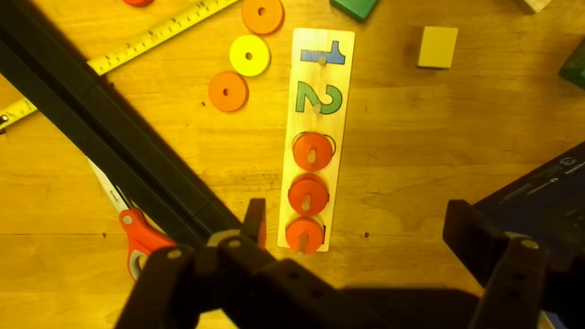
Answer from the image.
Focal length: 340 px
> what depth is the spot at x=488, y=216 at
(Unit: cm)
About 30.7 cm from the camera.
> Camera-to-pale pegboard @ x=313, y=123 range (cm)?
Roughly 31.5 cm from the viewpoint.
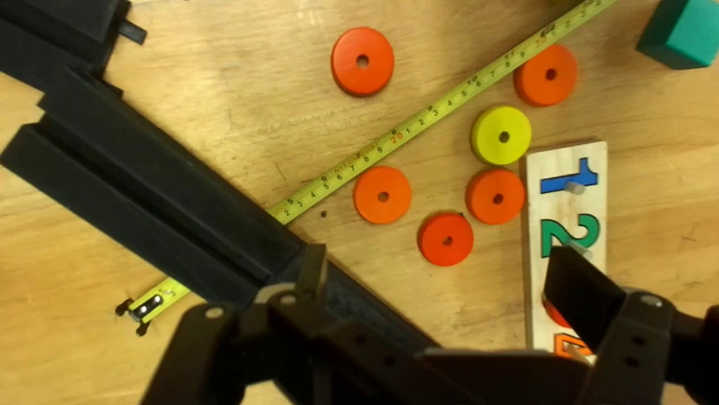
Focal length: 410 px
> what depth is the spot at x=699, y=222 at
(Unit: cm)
About 29.8 cm from the camera.
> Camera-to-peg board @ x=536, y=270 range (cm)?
Roughly 28.2 cm from the viewpoint.
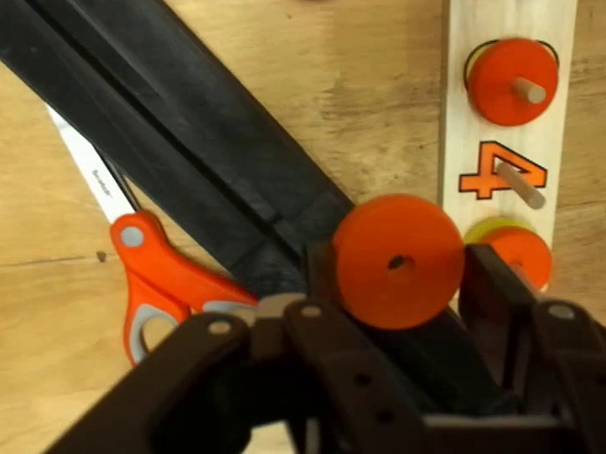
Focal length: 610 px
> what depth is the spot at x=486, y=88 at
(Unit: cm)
About 25.6 cm from the camera.
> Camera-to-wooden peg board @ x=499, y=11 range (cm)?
Roughly 25.5 cm from the viewpoint.
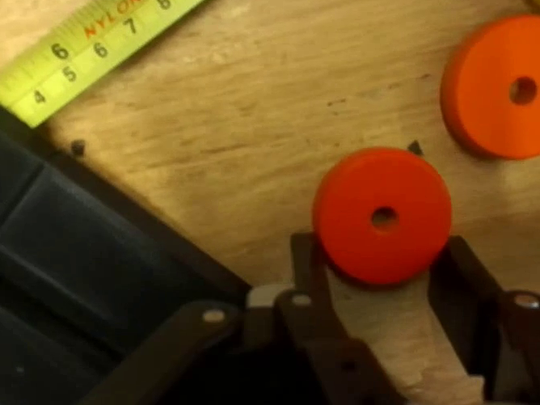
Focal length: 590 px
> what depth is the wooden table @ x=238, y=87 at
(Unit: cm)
About 15.8 cm from the camera.
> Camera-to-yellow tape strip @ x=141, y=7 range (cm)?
Roughly 14.4 cm from the viewpoint.
